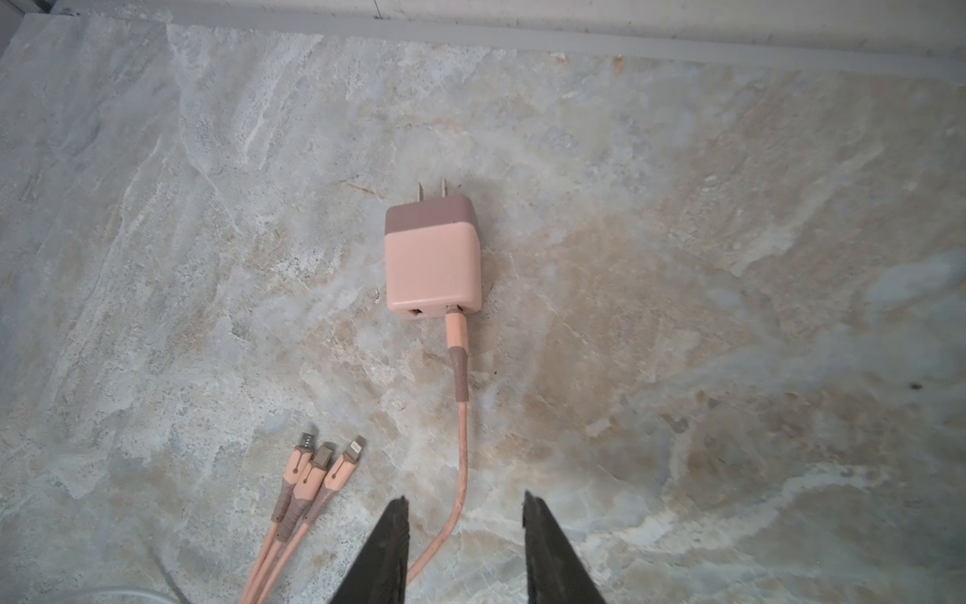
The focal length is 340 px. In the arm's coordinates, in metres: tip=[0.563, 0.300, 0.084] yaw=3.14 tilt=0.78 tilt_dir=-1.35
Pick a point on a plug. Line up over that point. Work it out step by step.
Plug: pixel (434, 280)
Where the gripper would land: (490, 487)
Gap right in the image ≈ -0.018 m
Gap up in the image ≈ 0.080 m
Image right, in the arm's axes = (cos(yaw), sin(yaw)) = (cos(3.14), sin(3.14)) = (-1.000, 0.002)
Image up, in the arm's axes = (-sin(yaw), cos(yaw)) = (-0.002, -1.000)
Move = gap right × image right + gap up × image up = -0.018 × (-1.000, 0.002) + 0.080 × (-0.002, -1.000) = (0.018, -0.080) m
Target = tip + move = (0.563, 0.300) + (0.018, -0.080) = (0.581, 0.220) m
Distance to move = √(0.018² + (-0.080)²) = 0.082 m
Lined up before the move (within 0.02 m)? 0.082 ≥ 0.02, so no
